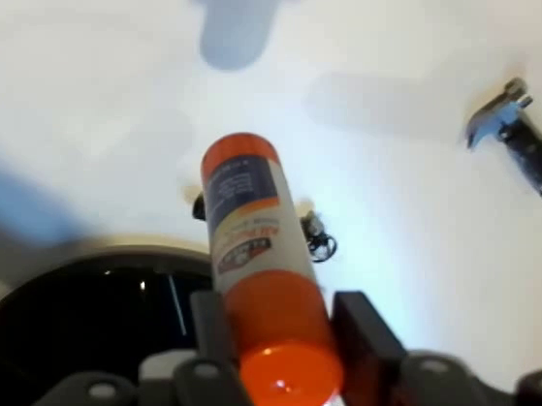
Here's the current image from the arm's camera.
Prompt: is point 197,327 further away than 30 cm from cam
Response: nope

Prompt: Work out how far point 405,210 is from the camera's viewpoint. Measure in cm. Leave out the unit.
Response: 39.3

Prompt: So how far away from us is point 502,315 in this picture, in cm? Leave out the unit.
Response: 46.3

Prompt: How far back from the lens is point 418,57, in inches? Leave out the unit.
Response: 13.1

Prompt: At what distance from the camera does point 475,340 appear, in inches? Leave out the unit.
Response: 18.7

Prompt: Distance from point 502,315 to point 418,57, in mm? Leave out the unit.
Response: 201

